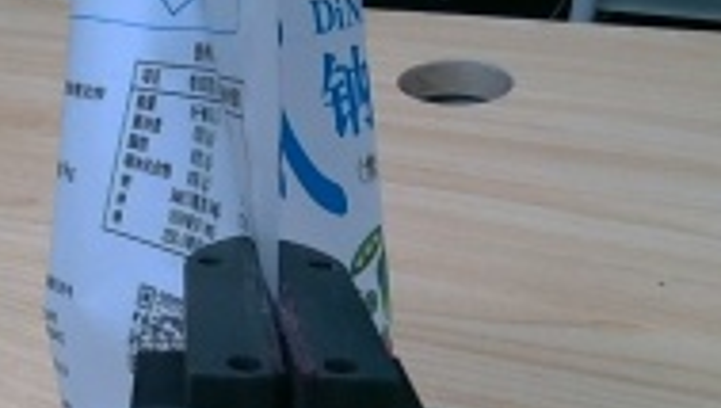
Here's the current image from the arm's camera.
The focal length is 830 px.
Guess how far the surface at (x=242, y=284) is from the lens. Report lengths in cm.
Close to 9.6 cm.

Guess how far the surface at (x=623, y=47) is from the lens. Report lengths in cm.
Close to 42.7 cm.

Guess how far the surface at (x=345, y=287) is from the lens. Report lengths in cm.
Close to 9.8 cm.

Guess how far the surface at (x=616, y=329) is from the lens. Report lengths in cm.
Close to 24.9 cm.

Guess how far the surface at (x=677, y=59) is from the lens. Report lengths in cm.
Close to 41.3 cm.

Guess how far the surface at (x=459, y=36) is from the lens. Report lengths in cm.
Close to 44.4 cm.

